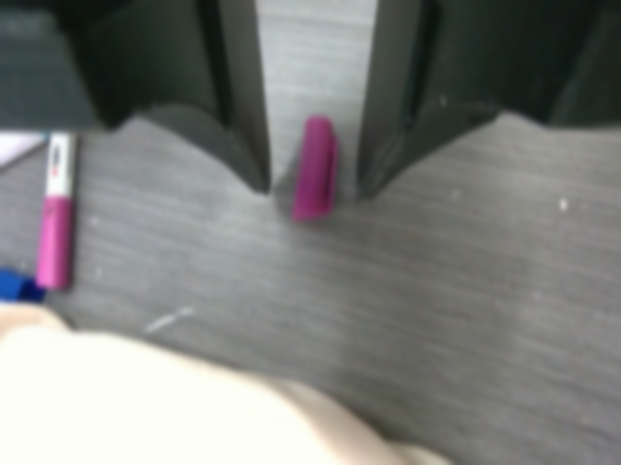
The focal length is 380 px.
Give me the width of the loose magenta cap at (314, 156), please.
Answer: 0.6 inches
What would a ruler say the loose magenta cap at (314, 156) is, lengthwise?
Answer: 1.7 inches
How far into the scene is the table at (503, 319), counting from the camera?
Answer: 5.2 inches
